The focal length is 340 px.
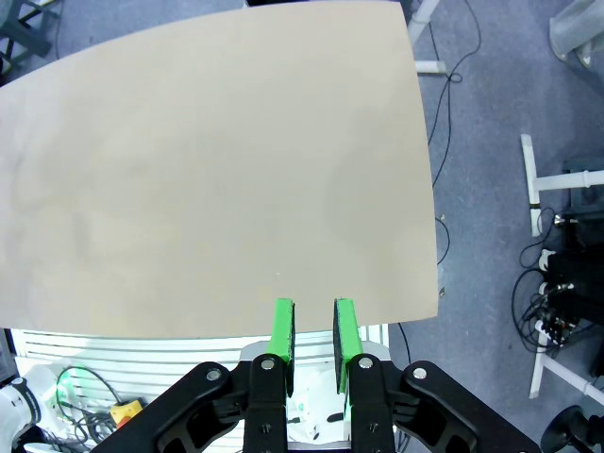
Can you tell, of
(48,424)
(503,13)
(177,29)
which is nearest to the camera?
(177,29)

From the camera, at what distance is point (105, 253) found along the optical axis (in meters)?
0.565

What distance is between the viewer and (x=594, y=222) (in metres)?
1.228

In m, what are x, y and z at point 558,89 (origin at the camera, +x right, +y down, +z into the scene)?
(1.392, -0.792, 1.380)

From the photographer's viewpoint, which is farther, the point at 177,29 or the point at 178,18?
the point at 178,18

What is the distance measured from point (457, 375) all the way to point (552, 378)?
0.701m

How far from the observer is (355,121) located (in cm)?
54.9

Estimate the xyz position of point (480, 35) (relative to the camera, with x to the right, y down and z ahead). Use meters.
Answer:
(0.902, -1.013, 1.374)

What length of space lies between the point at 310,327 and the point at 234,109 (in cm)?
39.2

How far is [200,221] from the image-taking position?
0.560 metres

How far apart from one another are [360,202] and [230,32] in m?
0.391

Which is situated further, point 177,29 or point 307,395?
point 307,395

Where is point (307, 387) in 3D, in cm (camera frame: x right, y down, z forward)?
(0.6, 33.3, 69.1)

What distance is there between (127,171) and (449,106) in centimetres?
138.2

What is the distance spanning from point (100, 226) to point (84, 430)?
60.9 cm

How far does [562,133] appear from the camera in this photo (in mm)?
1392

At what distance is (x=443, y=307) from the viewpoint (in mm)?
1462

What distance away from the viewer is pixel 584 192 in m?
1.365

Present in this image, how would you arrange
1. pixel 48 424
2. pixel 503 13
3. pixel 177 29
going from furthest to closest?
pixel 503 13 → pixel 48 424 → pixel 177 29

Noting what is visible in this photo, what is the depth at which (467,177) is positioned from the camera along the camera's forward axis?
1423 millimetres

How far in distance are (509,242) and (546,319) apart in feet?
1.558

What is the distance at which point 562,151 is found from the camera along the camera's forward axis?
139.7 centimetres
